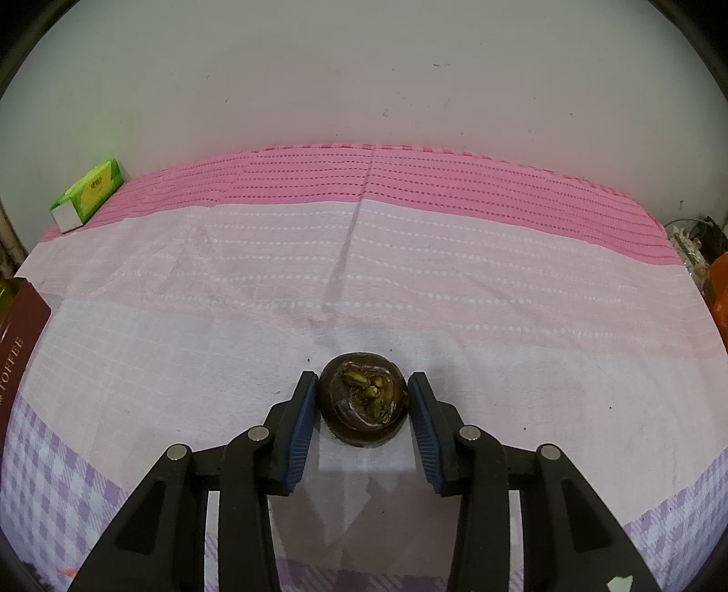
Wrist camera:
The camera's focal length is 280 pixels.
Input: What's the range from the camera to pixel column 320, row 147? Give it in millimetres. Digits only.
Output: 310
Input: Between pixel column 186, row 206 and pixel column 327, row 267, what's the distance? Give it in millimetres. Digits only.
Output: 196
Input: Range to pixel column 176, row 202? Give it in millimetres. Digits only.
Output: 247
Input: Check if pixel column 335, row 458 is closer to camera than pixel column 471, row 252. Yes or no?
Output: Yes
